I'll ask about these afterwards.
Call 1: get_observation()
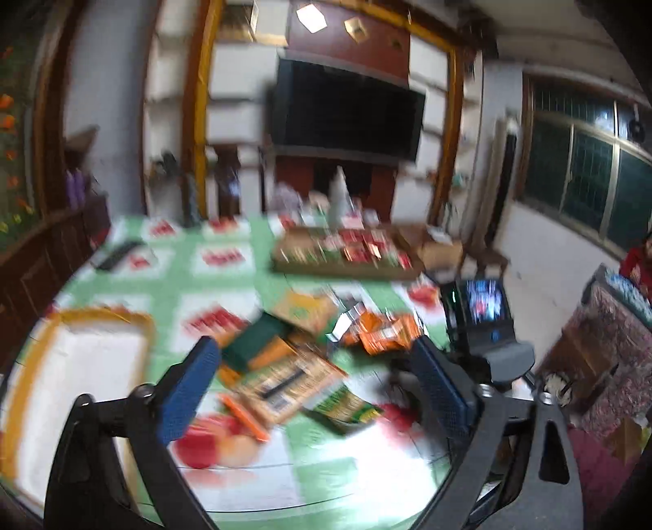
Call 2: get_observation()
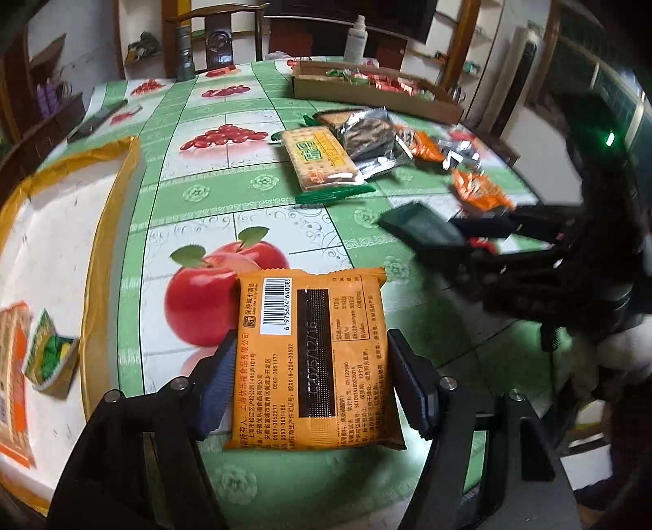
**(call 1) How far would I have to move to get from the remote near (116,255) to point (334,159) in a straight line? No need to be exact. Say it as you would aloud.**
One hundred sixty-three centimetres

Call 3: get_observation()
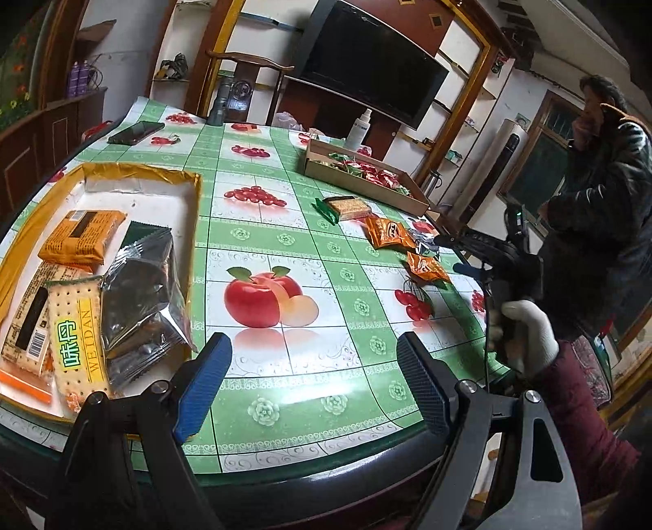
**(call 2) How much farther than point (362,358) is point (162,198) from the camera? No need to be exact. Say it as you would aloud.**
Seven centimetres

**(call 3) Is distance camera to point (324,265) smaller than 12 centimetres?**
No

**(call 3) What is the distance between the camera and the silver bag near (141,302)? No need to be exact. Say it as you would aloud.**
Thirteen centimetres

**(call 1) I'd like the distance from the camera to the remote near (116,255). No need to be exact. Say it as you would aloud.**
Forty-nine centimetres

